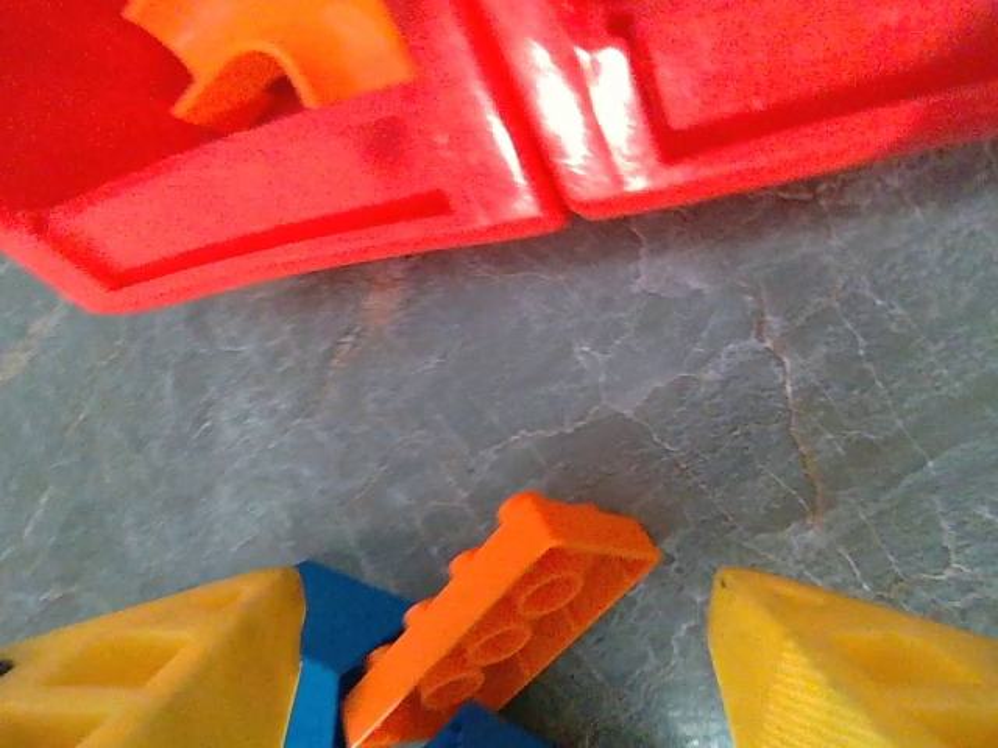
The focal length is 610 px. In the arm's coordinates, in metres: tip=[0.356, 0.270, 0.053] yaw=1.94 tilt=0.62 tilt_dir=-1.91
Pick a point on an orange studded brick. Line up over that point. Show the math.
Orange studded brick: pixel (507, 611)
Spot straight below the gripper: (523, 585)
Offset right in the picture ≈ -0.008 m
Offset up in the picture ≈ -0.010 m
Picture right, in the arm's axes = (cos(yaw), sin(yaw)) = (cos(1.94), sin(1.94)) = (-0.361, 0.933)
Picture up, in the arm's axes = (-sin(yaw), cos(yaw)) = (-0.933, -0.361)
Move = offset right × picture right + offset up × picture up = -0.008 × (-0.361, 0.933) + (-0.010) × (-0.933, -0.361) = (0.012, -0.004) m
New position = tip + move = (0.356, 0.270) + (0.012, -0.004) = (0.368, 0.266) m
Length of the move = √(0.012² + (-0.004)²) = 0.013 m
Lined up before the move (within 0.02 m)? 0.013 < 0.02, so yes
